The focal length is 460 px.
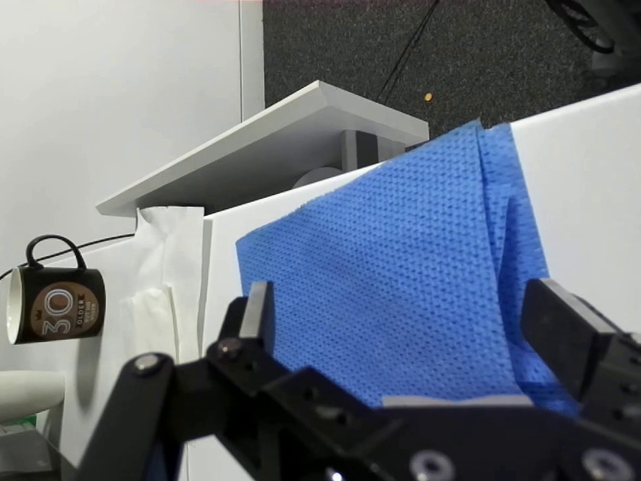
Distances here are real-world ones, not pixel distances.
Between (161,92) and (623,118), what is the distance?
1654mm

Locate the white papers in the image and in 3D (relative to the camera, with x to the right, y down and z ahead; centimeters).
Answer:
(175, 251), at (-12.8, 1.0, 40.1)

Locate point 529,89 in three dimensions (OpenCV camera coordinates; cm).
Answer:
(49.6, -35.9, 110.0)

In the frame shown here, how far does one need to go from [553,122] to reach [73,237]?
4.695ft

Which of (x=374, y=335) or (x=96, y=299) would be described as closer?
(x=374, y=335)

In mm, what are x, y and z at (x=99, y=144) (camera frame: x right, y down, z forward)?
(-701, -305, 1431)

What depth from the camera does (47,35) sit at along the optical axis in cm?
135.7

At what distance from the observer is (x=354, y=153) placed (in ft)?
1.45

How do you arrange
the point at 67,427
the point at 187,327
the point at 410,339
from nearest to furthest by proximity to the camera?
the point at 410,339
the point at 187,327
the point at 67,427

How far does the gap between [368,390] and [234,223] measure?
0.17 meters

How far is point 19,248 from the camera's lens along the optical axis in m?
1.25

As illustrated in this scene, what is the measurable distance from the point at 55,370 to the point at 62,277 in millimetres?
261

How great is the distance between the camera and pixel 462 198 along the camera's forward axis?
0.630 ft

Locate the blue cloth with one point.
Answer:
(380,280)

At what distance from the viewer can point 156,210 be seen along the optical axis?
1.415 ft

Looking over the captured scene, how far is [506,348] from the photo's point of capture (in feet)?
0.55

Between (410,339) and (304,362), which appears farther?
(304,362)

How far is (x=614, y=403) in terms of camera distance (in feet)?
0.28

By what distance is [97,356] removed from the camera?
556 mm
